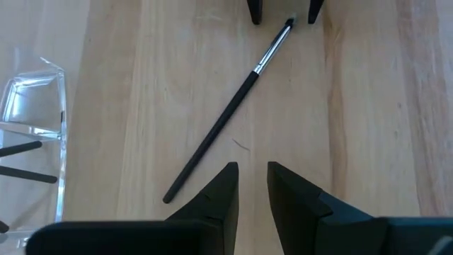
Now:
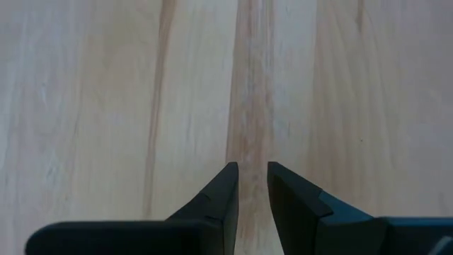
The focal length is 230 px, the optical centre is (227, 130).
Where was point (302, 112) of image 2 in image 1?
out of view
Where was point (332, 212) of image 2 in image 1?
on the gripper
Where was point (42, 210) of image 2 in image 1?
out of view
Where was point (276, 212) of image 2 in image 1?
on the gripper
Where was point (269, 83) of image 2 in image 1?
out of view
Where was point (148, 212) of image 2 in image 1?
out of view
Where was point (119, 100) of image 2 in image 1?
out of view
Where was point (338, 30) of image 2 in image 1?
out of view
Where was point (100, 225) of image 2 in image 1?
on the gripper
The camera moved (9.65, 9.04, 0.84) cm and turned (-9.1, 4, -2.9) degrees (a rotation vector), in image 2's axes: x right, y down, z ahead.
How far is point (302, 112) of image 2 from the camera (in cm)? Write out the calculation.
Same point in image 1: out of view, so can't triangulate
Depth by eye ≈ 13.3 cm
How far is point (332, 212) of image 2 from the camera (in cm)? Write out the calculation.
Same point in image 1: it moves with the camera, so can't triangulate
Depth by eye ≈ 5.9 cm
